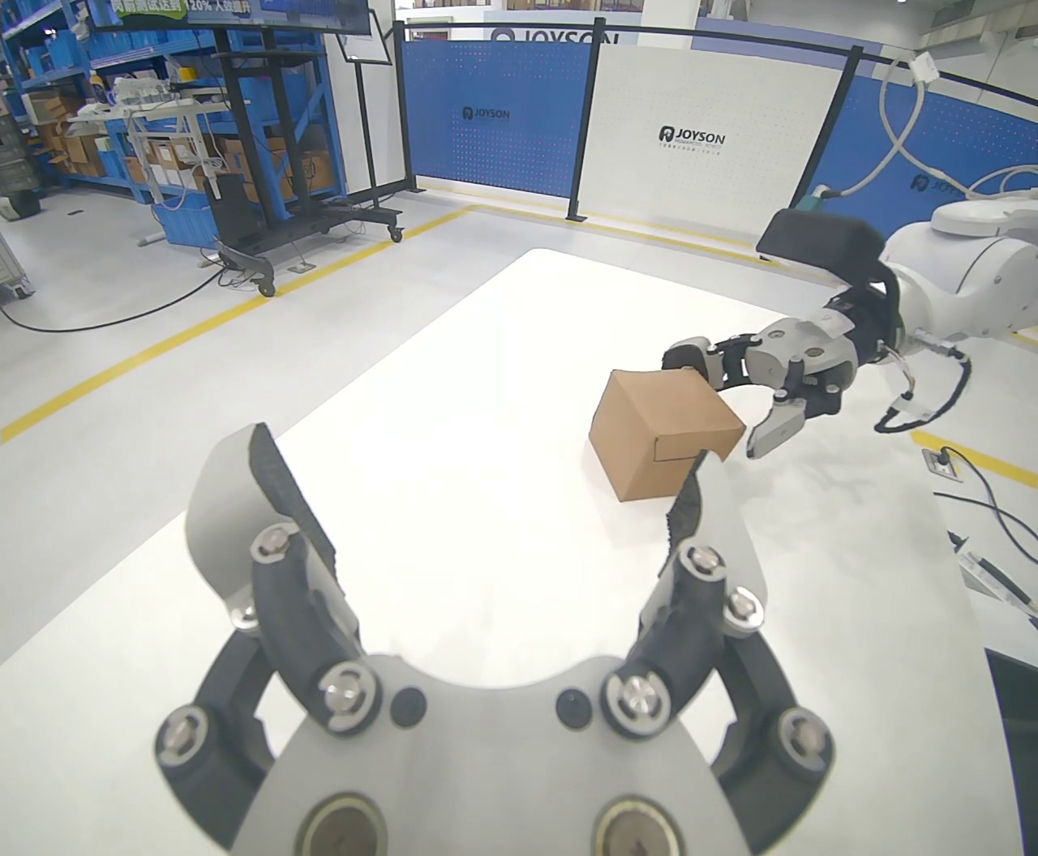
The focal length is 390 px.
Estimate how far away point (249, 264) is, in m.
1.801
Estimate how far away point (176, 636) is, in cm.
22.2
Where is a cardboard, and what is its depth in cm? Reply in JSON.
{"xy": [654, 420], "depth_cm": 29.0}
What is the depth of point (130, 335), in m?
1.587
